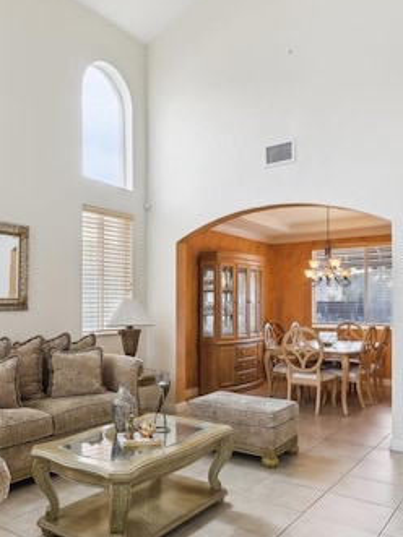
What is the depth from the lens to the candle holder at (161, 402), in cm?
320.5
